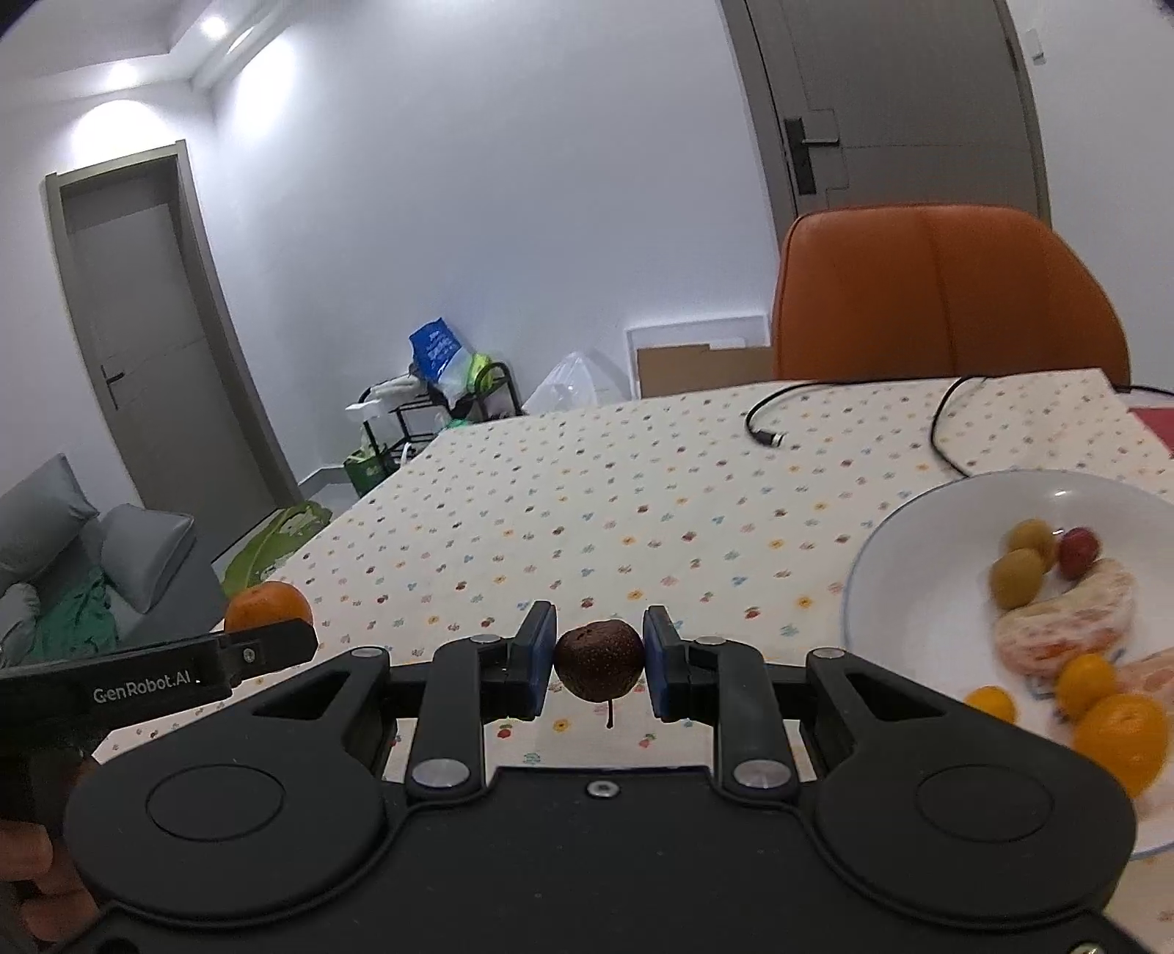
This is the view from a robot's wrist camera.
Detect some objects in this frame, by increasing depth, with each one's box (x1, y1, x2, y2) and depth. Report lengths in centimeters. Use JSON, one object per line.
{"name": "orange fruit", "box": [964, 685, 1017, 724], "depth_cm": 14.3}
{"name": "small yellow fruit", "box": [989, 548, 1044, 611], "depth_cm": 18.5}
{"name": "small yellow fruit", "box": [1005, 519, 1059, 572], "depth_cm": 19.4}
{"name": "orange fruit", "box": [225, 580, 313, 633], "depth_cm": 20.0}
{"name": "white plate", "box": [842, 470, 1174, 857], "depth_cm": 20.3}
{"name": "orange leather chair", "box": [774, 205, 1131, 386], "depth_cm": 52.3}
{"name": "white plastic bag", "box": [522, 352, 626, 414], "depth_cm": 166.8}
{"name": "cardboard box", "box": [636, 344, 774, 397], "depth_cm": 168.1}

